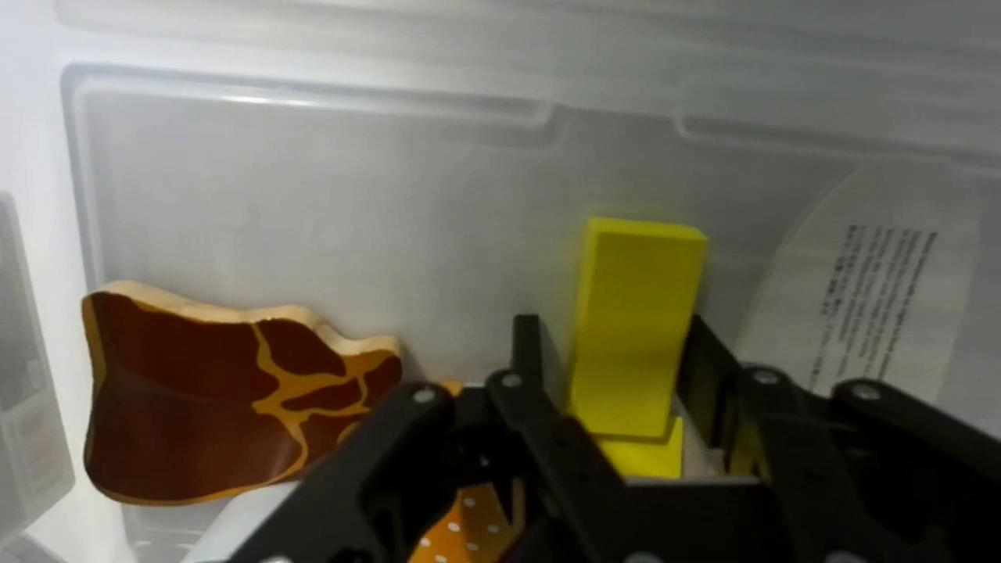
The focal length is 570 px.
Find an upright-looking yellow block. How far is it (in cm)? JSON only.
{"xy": [637, 328], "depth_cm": 15.6}
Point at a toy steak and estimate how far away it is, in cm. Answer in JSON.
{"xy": [211, 399], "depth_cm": 16.0}
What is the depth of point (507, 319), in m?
0.17
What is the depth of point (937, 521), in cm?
10.5
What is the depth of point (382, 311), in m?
0.17
